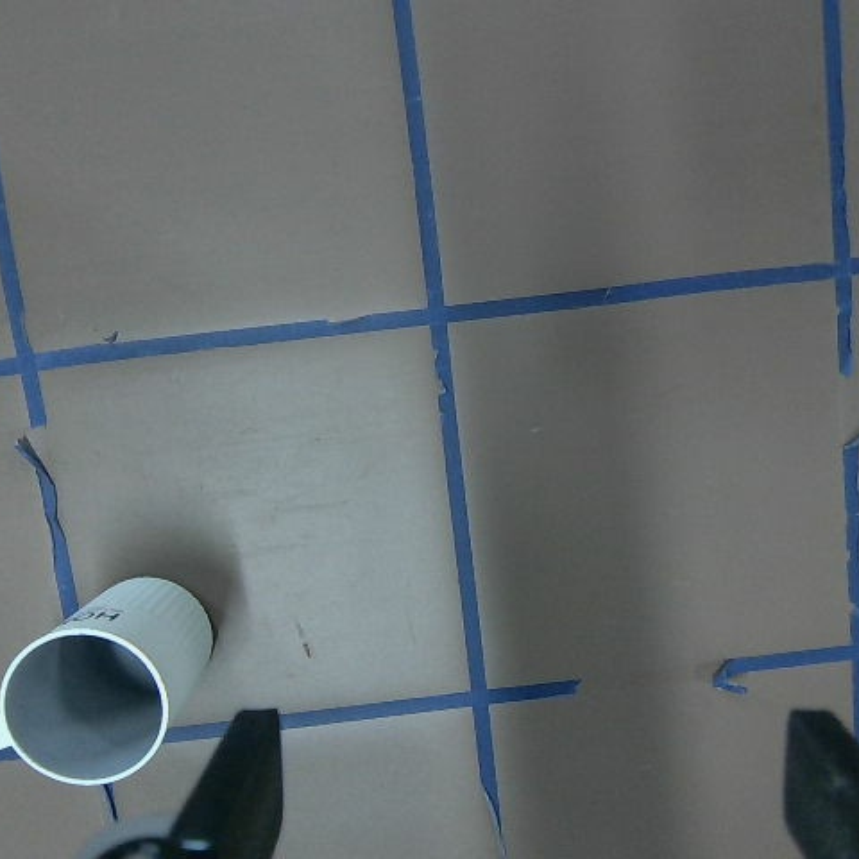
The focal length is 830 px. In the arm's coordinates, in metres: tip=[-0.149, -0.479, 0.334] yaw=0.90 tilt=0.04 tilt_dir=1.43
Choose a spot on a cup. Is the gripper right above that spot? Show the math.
Cup: at (151, 648)
Spot straight below the gripper: (468, 477)
Gap right in the picture ≈ -0.163 m
Gap up in the picture ≈ -0.072 m
Picture right, in the arm's axes = (cos(yaw), sin(yaw)) = (cos(0.90), sin(0.90)) = (0.622, 0.783)
Picture up, in the arm's axes = (-sin(yaw), cos(yaw)) = (-0.783, 0.622)
Move = gap right · picture right + gap up · picture up = -0.163 · (0.622, 0.783) + (-0.072) · (-0.783, 0.622) = (-0.045, -0.172) m
New position = tip + move = (-0.149, -0.479) + (-0.045, -0.172) = (-0.194, -0.651) m
Length of the move = √((-0.045)² + (-0.172)²) = 0.178 m
Lined up (within 0.02 m)? 0.178 ≥ 0.02, so no
